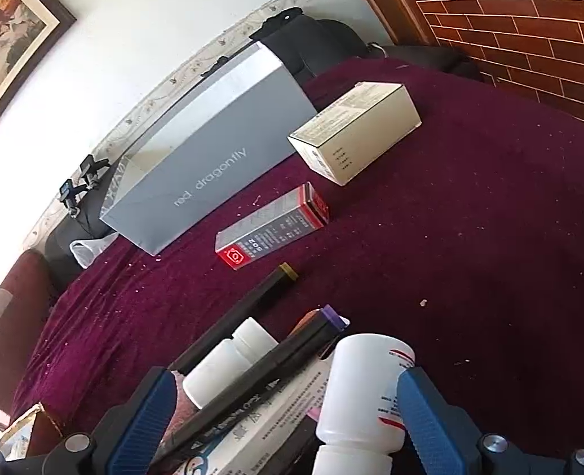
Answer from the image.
Please estimate how far the red-ended packet at pixel (272, 234) lies from the maroon-clothed table at pixel (557, 262). Roughly is fine.

approx. 8in

What's the depth of the white pill bottle at pixel (362, 409) in this frame? Roughly is fine.

approx. 5in

Is the maroon-clothed table at pixel (557, 262) nearer to the camera than the red-ended packet at pixel (272, 234), or the other way round?

the maroon-clothed table

Say the depth of the purple-capped marker at pixel (255, 381). Roughly is fine.

approx. 6in

